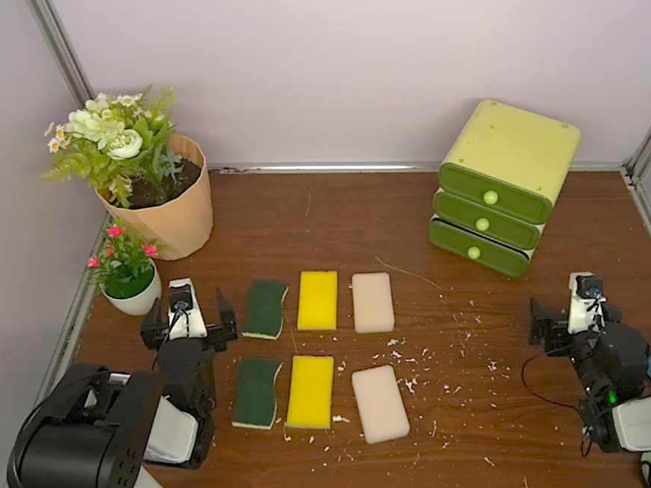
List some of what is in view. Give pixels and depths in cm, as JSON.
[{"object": "top green drawer", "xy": [480, 187], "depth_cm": 92.7}, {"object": "green pink drawer cabinet", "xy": [500, 180], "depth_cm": 91.5}, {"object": "yellow side up sponge", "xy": [318, 291], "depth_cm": 101.6}, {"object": "bottom green drawer", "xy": [479, 250], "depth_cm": 103.1}, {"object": "middle green drawer", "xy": [469, 216], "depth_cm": 97.5}, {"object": "large yellow sponge", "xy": [312, 385], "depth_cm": 90.2}]
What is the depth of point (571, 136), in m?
0.977
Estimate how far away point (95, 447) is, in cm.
46.2
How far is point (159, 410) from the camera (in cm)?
58.9
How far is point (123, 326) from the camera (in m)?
0.993
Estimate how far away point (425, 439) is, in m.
0.857
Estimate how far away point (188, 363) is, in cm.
69.8
